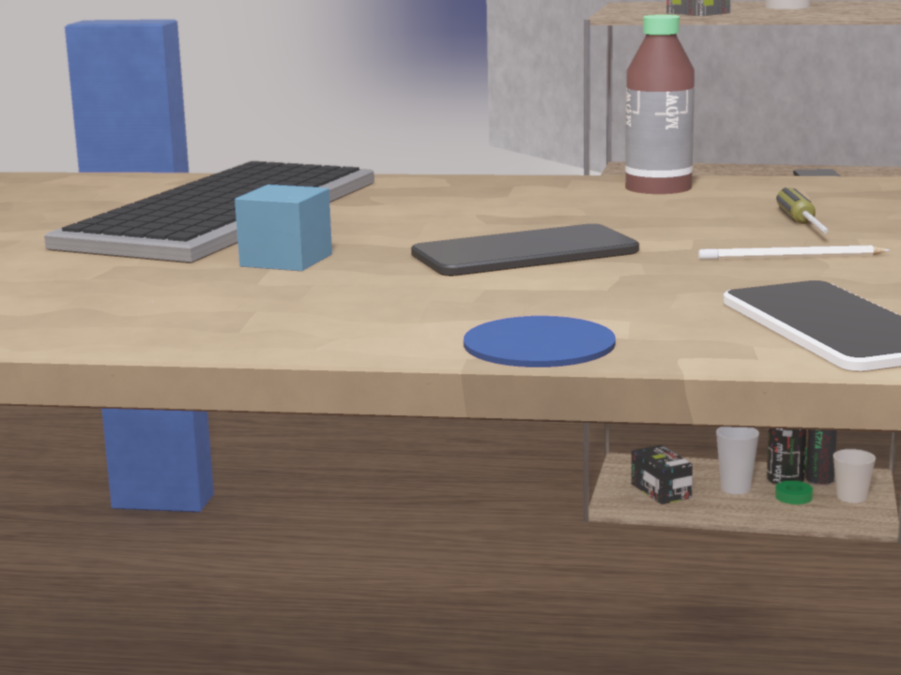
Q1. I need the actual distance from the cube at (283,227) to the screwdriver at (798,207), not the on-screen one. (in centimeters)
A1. I get 39.8 cm.

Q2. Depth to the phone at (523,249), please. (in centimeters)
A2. Around 108.4 cm.

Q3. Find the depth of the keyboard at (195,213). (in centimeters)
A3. The keyboard at (195,213) sits about 118.9 cm away.

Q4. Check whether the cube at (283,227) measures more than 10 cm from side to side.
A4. no

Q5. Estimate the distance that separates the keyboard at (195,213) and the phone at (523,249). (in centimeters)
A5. ~27.5 cm

